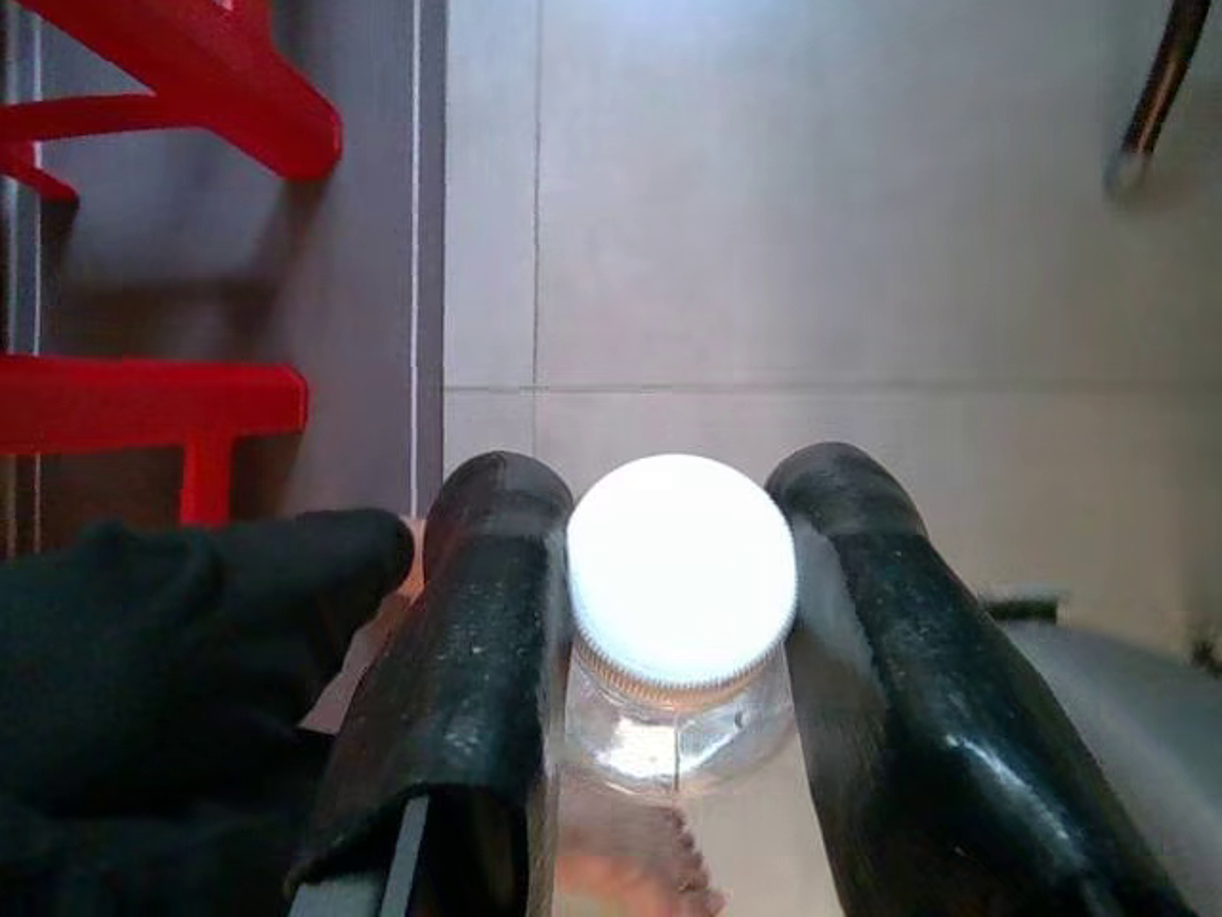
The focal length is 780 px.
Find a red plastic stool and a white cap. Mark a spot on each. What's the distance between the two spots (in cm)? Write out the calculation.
Red plastic stool: pixel (210, 65), depth ≈ 60.5 cm
White cap: pixel (680, 545), depth ≈ 8.4 cm
Gap across the image ≈ 45.6 cm
Depth gap = 60.5 - 8.4 = 52.1 cm
Total distance = sqrt(gap across the image^2 + depth gap^2) = sqrt(45.6^2 + 52.1^2) = 69.2 cm
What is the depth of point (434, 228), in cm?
73.6
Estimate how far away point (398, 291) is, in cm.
73.8
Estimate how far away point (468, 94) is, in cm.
73.3
